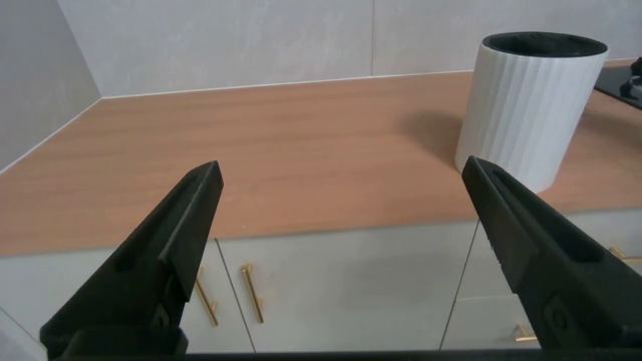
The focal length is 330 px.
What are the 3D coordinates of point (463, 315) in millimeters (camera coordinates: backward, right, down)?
(-671, 298, 270)

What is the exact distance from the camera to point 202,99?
0.871 m

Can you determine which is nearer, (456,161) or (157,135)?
(456,161)

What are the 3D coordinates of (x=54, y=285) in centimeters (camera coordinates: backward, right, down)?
(-50.0, -41.0, 15.6)

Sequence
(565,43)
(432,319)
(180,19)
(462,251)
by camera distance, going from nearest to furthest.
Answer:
(565,43), (462,251), (432,319), (180,19)

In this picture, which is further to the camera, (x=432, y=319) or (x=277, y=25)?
(x=277, y=25)

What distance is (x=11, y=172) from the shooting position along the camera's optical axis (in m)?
0.610

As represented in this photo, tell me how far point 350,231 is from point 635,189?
44.3 cm

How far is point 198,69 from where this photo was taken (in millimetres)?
903

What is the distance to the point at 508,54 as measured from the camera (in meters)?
0.409

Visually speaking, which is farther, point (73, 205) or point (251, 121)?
point (251, 121)

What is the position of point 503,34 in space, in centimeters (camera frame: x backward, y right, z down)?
(-48.5, 27.5, -22.6)

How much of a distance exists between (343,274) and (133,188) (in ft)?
1.254

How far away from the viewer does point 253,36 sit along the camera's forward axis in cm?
86.8

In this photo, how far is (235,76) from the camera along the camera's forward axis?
0.925 meters

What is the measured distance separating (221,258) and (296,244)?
0.382 ft

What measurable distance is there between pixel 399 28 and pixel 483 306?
72.1cm

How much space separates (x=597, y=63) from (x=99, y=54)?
41.43 inches

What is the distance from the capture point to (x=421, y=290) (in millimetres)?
599

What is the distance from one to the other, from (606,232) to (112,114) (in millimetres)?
1067

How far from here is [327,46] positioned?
0.900m

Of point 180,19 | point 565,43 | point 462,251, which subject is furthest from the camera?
point 180,19

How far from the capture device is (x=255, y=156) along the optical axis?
612 millimetres
